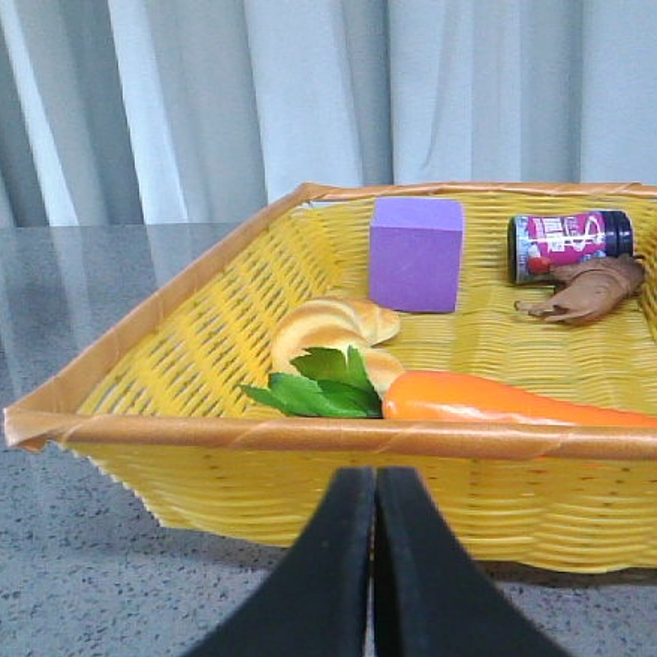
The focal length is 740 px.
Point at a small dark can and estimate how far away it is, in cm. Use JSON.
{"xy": [570, 240], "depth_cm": 49.6}
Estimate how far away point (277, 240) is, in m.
0.48
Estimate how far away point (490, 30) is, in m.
0.67
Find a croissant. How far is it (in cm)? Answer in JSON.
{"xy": [334, 331], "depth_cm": 36.7}
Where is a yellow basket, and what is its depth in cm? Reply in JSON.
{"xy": [529, 506], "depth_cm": 23.3}
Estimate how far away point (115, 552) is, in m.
0.29
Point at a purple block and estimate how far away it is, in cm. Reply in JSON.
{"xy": [416, 255], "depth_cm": 46.5}
